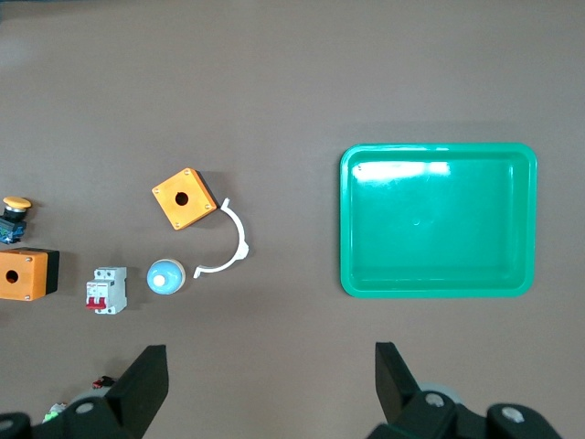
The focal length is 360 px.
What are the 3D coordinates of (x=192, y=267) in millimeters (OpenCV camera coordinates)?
(-186, 84, 641)

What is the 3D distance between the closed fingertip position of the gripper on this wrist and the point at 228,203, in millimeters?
488

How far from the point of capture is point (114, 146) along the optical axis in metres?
0.629

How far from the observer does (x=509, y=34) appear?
0.600m

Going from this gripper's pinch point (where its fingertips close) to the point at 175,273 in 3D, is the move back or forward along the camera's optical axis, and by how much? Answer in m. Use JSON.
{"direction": "forward", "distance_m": 0.446}

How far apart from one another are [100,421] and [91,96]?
0.670 metres

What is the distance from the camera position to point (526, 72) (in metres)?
0.604

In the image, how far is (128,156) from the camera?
2.065 ft

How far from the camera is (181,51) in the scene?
61.5 cm

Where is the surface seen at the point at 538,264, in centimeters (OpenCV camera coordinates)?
(43.6, 7.8, 62.6)

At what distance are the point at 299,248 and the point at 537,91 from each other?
0.496 metres

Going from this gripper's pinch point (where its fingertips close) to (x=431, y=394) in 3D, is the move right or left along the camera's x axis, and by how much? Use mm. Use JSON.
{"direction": "right", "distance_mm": 52}

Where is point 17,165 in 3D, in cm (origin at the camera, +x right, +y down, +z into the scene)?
(-50.1, -10.1, 63.4)

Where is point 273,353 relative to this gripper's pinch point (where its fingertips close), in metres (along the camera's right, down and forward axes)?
(-0.028, 0.184, 0.486)

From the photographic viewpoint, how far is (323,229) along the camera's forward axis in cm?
63.2

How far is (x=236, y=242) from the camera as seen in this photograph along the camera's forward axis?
0.637m

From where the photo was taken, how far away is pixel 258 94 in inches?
24.30

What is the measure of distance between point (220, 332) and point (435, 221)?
438 mm

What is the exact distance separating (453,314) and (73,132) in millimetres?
759

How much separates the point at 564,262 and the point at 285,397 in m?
0.560

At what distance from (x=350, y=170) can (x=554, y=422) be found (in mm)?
597

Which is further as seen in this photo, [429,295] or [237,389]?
[237,389]

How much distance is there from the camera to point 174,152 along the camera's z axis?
0.627 meters

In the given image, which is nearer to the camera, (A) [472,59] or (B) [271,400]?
(A) [472,59]
